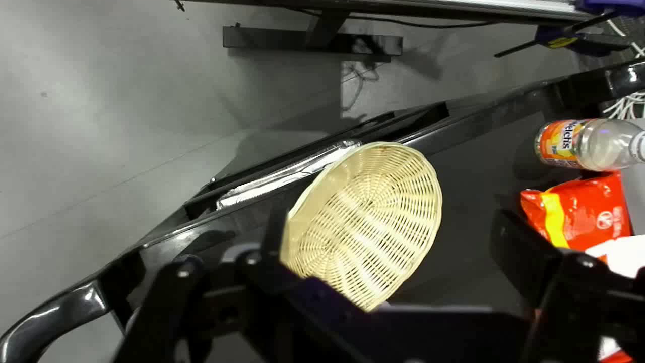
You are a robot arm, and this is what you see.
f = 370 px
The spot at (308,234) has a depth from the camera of 0.47 m.
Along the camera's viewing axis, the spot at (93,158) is 1.24 m out.
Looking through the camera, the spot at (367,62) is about 1.31 m away.
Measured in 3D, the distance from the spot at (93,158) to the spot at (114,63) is 0.32 m.
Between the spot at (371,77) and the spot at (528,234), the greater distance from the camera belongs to the spot at (371,77).
